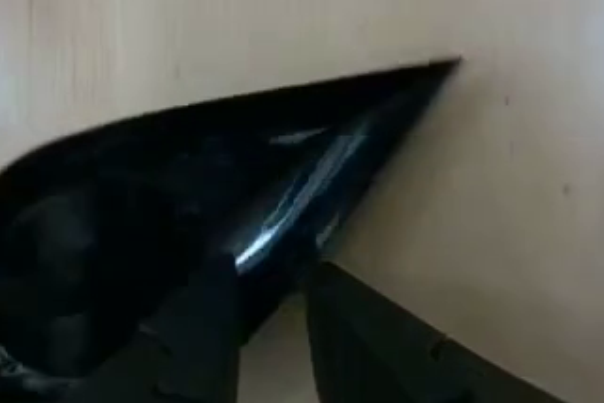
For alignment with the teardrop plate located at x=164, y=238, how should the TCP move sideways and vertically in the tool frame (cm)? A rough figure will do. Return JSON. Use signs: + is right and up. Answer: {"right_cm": -2, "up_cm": 1}
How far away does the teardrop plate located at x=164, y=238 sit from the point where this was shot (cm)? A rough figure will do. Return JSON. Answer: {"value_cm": 10}
